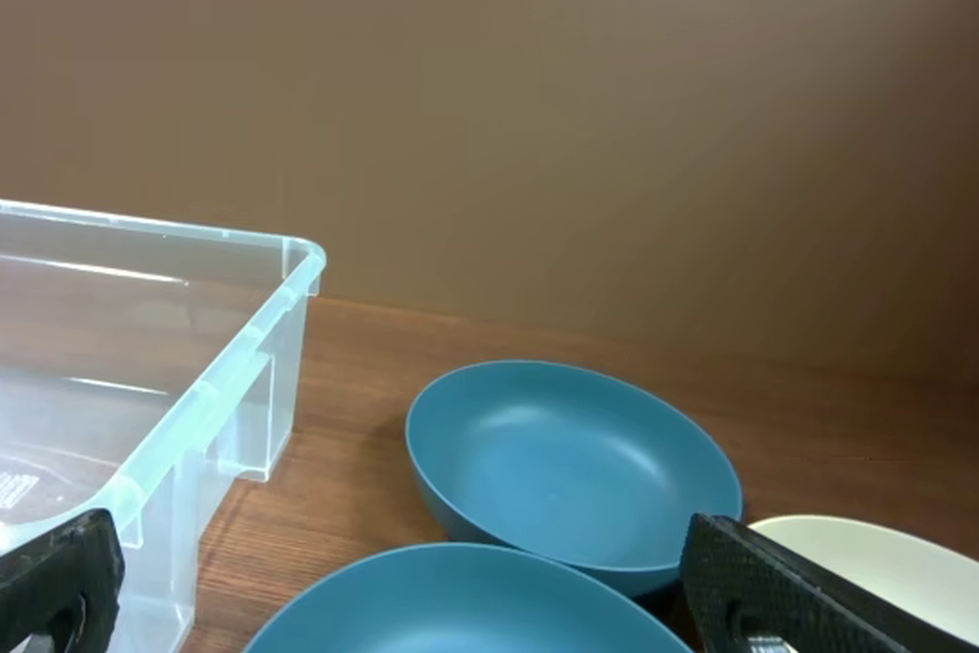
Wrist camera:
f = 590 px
Going by the photo, to move the container seen at [73, 338] to where the light blue bowl seen at [570, 470] is, would you go right or left?
(A) left
(B) right
B
The light blue bowl seen at [570, 470] is the goal: which vertical direction on screen gets the container seen at [73, 338] there?
(A) down
(B) up
A
